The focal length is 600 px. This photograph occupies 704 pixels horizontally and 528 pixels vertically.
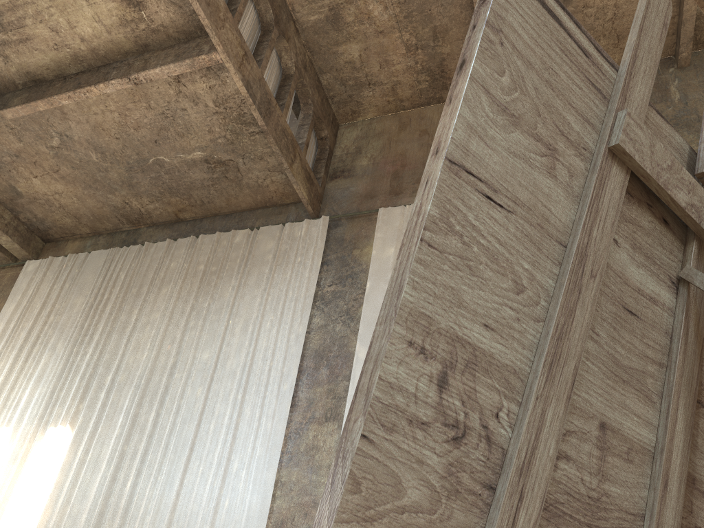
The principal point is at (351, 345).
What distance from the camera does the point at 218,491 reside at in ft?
29.3

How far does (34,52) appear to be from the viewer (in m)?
9.98

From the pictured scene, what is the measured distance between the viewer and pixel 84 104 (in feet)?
35.3

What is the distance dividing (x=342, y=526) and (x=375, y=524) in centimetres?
3

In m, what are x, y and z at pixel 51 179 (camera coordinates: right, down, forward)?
(-6.26, -3.45, 12.58)

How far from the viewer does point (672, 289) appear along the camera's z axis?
26.1 inches

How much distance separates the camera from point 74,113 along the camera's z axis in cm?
1097

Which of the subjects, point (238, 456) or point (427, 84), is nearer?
point (238, 456)

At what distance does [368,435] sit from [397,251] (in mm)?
10057

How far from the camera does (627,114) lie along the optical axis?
23.8 inches

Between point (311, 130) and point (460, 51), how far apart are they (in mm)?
3121

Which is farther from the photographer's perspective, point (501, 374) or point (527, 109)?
point (527, 109)

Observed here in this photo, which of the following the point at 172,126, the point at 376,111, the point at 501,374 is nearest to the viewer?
the point at 501,374

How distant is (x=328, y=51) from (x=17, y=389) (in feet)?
29.2

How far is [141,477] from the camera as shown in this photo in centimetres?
966

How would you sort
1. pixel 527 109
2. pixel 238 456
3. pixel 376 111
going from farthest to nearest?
pixel 376 111 → pixel 238 456 → pixel 527 109

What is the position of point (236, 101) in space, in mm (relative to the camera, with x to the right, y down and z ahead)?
(-1954, -4144, 10250)

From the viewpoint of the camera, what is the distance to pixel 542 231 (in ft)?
1.79

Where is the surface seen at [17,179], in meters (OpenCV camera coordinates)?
(-7.05, -3.50, 12.73)

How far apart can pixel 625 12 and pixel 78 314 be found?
38.1 feet

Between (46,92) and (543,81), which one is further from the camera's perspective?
(46,92)

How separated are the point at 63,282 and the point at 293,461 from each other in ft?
24.4

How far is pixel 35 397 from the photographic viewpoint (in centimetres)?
1146
